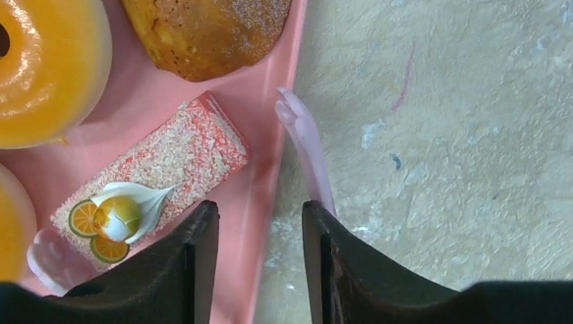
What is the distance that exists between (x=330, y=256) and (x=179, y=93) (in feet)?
0.319

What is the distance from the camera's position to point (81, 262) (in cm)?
12.9

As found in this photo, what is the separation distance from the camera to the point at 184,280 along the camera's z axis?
8.8 centimetres

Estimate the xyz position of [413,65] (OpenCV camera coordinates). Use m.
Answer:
(0.050, -0.038, 0.172)

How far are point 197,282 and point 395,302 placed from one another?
0.053 metres

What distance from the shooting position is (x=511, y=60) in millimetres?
177

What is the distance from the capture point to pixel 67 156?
16.3 cm

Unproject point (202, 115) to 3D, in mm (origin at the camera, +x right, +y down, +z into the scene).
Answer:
(-26, -14, 131)

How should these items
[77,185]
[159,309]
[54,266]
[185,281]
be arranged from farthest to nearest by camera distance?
[77,185]
[54,266]
[185,281]
[159,309]

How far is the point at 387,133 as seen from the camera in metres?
0.178

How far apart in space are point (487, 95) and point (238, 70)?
10.3cm

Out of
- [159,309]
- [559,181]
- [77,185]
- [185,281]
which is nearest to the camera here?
[159,309]

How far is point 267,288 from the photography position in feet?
0.619

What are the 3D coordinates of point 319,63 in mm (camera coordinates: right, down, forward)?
(13, -38, 168)

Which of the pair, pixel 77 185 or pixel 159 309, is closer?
pixel 159 309

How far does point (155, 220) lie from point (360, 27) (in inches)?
4.12

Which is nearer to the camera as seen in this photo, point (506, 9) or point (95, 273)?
point (95, 273)

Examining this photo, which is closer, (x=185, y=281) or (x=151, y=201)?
(x=185, y=281)

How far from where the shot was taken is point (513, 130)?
18.4 centimetres

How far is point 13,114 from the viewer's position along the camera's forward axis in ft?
0.415

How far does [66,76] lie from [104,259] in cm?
5.8

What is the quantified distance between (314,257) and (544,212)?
0.132 m

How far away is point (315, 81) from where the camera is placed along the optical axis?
0.169m
